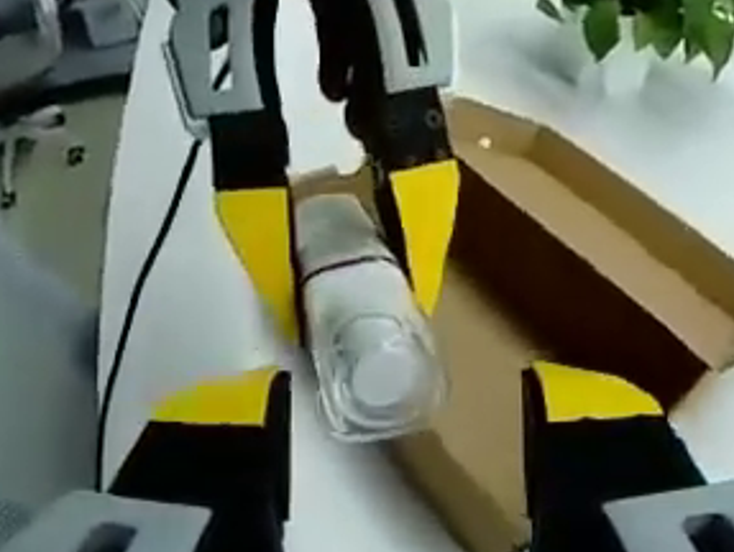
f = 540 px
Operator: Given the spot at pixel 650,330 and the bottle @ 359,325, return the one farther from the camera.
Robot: the spot at pixel 650,330
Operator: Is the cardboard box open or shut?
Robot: Open
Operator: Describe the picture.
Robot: Two yellow-tipped grippers are over a white table, one of them holding a clear object beside a brown cardboard box, with a green plant in the corner.
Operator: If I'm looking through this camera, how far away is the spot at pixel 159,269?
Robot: 456 mm
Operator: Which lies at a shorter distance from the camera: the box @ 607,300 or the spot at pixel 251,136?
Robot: the spot at pixel 251,136
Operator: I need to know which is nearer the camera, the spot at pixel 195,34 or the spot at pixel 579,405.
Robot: the spot at pixel 579,405
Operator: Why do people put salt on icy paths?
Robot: Salt lowers the freezing point of water, so it helps the ice melt.
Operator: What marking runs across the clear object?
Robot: A thin dark line runs across it.
